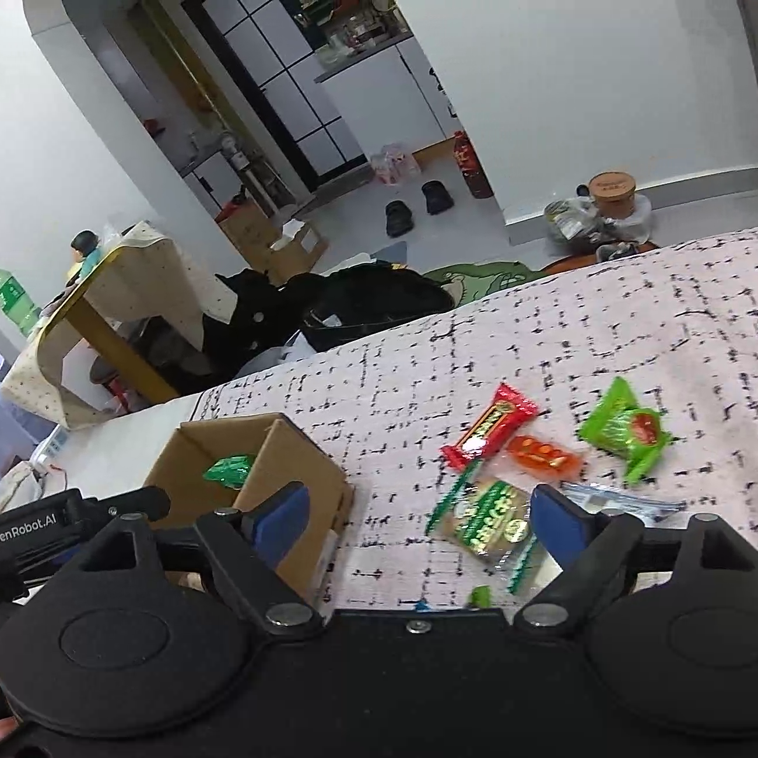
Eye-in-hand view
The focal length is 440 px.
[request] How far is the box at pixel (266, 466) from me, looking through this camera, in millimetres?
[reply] The box at pixel (266, 466) sits about 267 millimetres away.
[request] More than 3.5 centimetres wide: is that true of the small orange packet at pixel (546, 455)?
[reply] no
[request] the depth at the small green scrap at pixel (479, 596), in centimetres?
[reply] The camera is 22.4 centimetres from the small green scrap at pixel (479, 596).
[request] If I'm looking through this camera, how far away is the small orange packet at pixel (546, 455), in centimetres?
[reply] It's 25.4 centimetres away.
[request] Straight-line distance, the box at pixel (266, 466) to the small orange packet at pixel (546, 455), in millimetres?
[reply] The distance is about 177 millimetres.
